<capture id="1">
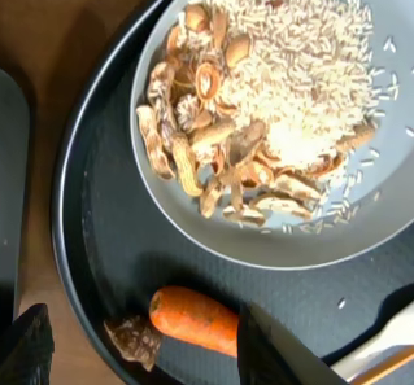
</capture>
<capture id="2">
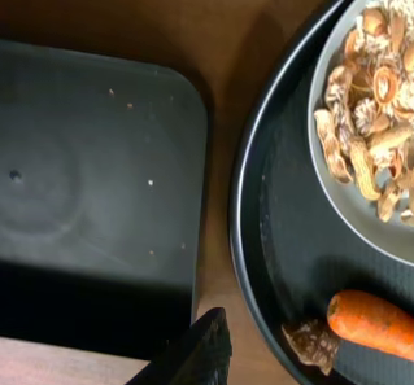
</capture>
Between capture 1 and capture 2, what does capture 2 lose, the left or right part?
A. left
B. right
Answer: B
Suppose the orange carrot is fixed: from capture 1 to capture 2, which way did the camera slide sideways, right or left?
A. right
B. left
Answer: B
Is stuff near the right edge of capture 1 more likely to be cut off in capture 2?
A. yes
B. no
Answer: A
